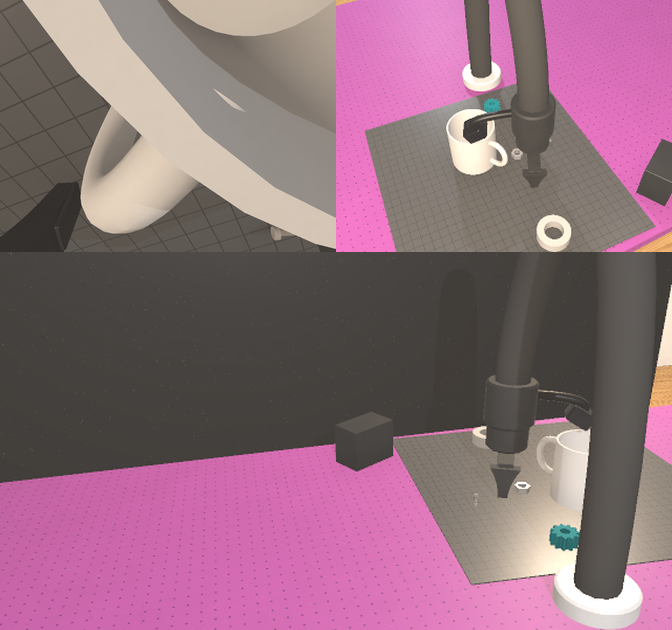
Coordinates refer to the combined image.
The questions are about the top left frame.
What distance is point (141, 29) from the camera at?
0.019 m
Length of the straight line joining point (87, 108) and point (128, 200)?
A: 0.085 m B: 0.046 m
A
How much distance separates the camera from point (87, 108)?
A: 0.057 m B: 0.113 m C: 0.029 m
B
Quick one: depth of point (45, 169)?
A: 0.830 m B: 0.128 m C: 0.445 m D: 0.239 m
B
